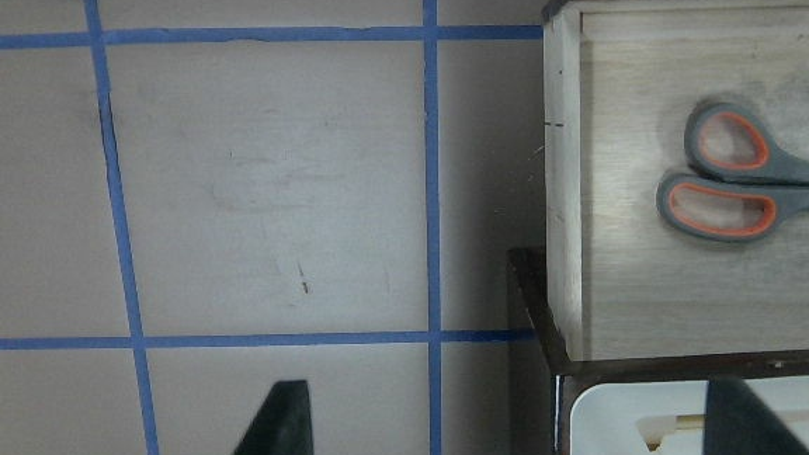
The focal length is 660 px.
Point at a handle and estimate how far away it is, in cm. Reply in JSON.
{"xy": [728, 142], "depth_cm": 36.7}
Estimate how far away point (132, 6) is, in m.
0.45
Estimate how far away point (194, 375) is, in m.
0.52
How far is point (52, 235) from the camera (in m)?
0.49
